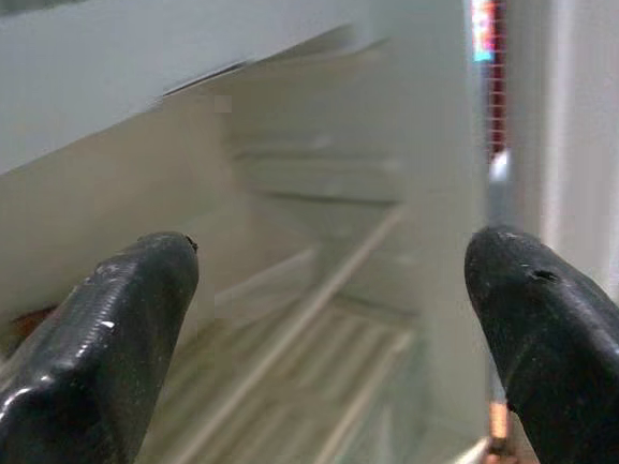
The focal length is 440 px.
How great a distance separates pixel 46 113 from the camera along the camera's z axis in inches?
7.93

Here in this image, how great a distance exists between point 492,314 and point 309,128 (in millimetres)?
444

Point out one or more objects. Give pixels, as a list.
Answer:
- wire shelves [322, 350]

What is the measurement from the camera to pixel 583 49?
298 mm

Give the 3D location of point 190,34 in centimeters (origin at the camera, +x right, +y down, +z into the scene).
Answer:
(-6.9, -11.4, 25.0)

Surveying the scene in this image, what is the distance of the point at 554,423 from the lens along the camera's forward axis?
7.0 centimetres

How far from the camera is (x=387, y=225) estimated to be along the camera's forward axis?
1.579ft

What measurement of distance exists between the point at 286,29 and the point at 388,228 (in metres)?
0.285

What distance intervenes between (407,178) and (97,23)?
0.341 m

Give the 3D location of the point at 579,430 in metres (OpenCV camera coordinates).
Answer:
(0.040, 0.030, 0.065)

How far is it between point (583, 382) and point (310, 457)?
17.60 inches

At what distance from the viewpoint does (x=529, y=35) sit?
0.335 m

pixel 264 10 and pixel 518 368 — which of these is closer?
pixel 518 368

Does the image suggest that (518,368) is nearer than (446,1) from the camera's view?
Yes

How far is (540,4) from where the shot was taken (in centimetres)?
31.8

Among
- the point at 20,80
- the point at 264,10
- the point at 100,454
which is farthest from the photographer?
the point at 264,10

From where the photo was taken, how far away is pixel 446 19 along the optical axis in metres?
0.363

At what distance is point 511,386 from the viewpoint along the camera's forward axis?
0.081m
